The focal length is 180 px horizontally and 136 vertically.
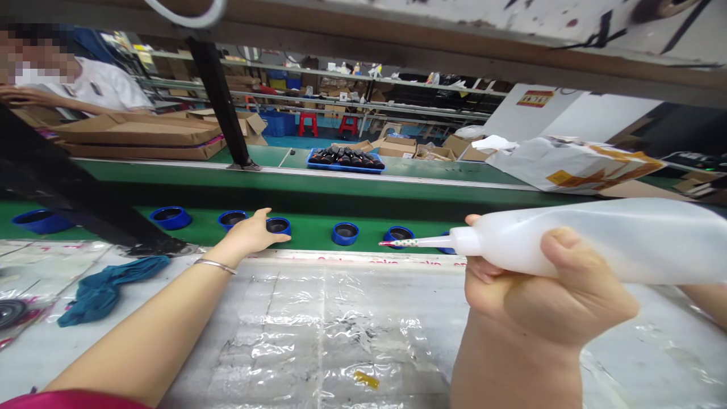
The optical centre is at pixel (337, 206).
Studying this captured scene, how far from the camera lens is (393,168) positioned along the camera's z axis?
0.820 m

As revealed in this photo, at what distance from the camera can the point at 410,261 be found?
387mm

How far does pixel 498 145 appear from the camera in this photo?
100.5 cm

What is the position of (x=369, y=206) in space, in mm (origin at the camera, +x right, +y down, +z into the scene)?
(120, -2, 673)

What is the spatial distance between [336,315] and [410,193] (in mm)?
558

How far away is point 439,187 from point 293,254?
0.603 metres

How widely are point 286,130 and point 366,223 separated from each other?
3.587 meters

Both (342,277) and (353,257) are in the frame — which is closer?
(342,277)

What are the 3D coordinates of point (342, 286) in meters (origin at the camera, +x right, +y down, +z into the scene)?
(0.010, 0.185, 0.316)

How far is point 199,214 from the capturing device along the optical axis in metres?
0.451

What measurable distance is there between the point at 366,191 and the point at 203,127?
0.786 m

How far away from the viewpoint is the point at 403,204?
2.242 ft

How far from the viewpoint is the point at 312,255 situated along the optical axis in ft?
1.219

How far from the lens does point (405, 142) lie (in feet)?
7.417

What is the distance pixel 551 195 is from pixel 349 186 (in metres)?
0.924

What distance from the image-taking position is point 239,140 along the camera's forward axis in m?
0.558

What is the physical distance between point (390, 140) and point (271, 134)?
2.139m

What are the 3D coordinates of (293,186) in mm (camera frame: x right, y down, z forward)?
(-161, -102, 663)

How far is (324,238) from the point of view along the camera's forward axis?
45.8cm

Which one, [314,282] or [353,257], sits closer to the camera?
[314,282]
